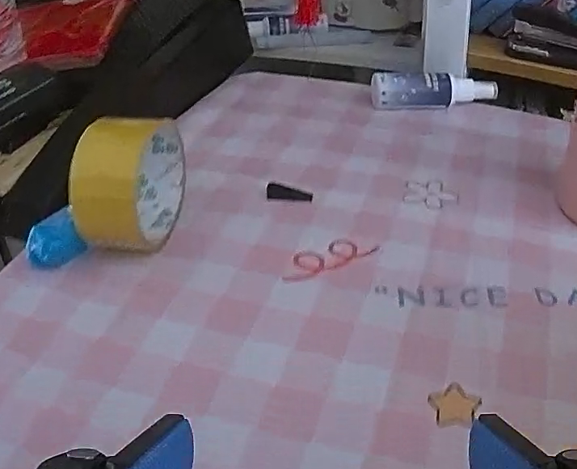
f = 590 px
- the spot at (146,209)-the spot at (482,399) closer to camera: The spot at (482,399).
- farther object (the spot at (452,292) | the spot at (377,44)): The spot at (377,44).
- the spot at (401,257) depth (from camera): 0.367 metres.
